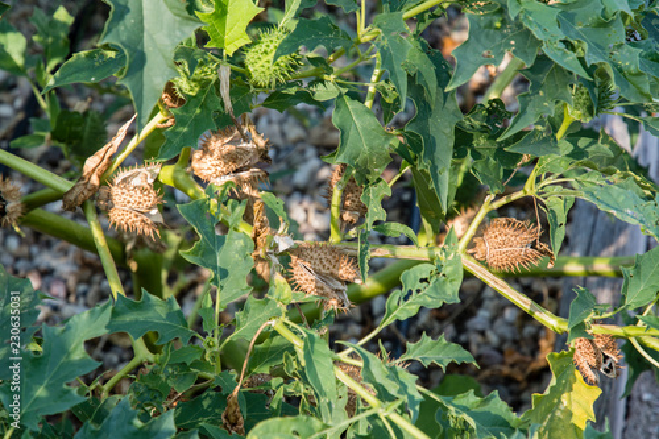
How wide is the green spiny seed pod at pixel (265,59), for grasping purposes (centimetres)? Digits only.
3.2
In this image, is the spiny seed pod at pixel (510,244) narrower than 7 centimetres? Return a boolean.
True
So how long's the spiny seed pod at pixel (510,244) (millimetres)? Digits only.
48
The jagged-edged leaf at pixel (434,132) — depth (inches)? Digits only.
20.9
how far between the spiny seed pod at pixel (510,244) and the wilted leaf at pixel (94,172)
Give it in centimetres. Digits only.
25.9
